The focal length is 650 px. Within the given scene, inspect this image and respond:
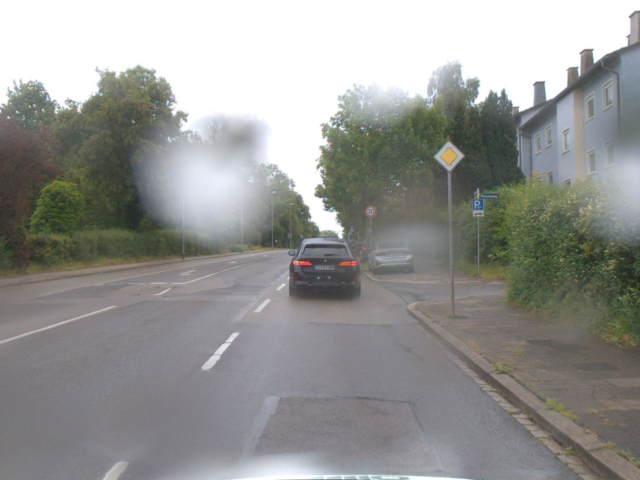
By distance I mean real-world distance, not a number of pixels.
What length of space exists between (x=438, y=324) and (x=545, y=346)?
263 cm

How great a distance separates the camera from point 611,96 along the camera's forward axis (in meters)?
31.4

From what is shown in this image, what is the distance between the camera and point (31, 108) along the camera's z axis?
243 feet

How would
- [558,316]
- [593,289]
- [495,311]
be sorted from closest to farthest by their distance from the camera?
[593,289], [558,316], [495,311]

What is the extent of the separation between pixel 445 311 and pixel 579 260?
2648 millimetres

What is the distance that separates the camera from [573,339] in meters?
8.71

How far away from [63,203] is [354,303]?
84.8ft

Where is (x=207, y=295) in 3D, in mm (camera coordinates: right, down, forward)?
(-2801, 1316, 16112)

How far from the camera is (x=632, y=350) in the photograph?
25.8 feet

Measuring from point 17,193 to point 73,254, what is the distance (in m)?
7.95

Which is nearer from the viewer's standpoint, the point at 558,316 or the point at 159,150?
the point at 558,316

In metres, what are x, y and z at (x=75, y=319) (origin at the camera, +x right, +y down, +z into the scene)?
(-4.33, 1.35, 11.47)

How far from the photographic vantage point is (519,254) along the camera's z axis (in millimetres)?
12403

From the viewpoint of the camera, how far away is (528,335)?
9.22 metres

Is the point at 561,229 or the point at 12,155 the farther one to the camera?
the point at 12,155

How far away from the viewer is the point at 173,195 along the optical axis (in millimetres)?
49286

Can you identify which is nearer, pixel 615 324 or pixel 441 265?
pixel 615 324

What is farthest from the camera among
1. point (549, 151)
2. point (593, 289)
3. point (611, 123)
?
point (549, 151)

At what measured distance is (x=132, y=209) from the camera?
51588 mm

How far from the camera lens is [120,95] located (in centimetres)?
4749

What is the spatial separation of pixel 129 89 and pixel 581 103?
29.9 metres

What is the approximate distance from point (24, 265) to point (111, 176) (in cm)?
1832

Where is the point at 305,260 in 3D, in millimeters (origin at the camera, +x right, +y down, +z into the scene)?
(-366, 486, 15909)
